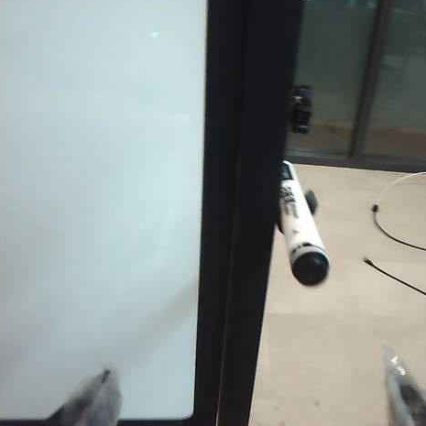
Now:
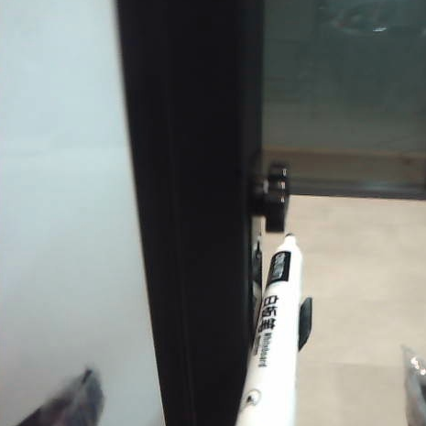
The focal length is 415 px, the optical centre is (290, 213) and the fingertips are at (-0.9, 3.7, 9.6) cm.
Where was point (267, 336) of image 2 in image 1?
[293, 205]
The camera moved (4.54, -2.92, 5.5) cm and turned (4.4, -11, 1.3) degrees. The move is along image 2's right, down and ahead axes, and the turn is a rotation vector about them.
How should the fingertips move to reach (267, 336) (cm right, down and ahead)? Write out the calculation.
In image 1: (293, 205)
Lens distortion: small
With the camera's turn undone = (293, 205) rotated by (-4.4, 11, -1.3) degrees = (374, 236)
Shift in x = 374 − 267 = 107 px
Pixels from centre = 374 − 290 = 84 px
Depth = (focal length × move right − pixels from centre × move ahead) / shift = (415 × 4.54 − 84 × 5.5) / 107 = (1884.1 − 462) / 107 = 1422.1 / 107 = 13.3 cm
Right of the camera = (x − centre x) × depth / focal length = (267 − 290) × 13.3 / 415 = -0.7 cm
Down from the camera = (y − centre y) × depth / focal length = (336 − 213) × 13.3 / 415 = 3.9 cm
Offset = (right, down, depth) − fingertips = (-0.7, 3.9, 13.3) − (-0.9, 3.7, 9.6) = (0.2, 0.2, 3.7) cm
Between the fingers? no
